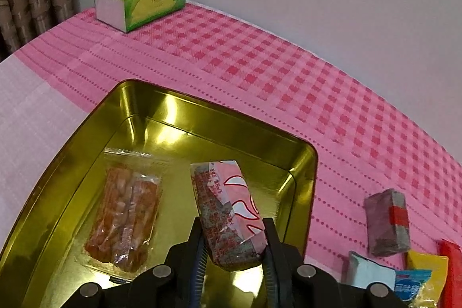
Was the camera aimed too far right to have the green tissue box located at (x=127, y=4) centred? yes
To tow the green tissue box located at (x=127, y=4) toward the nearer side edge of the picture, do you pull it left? yes
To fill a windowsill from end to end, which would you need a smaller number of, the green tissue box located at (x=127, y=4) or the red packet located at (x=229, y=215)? the green tissue box
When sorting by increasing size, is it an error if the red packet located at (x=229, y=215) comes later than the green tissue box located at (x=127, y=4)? yes
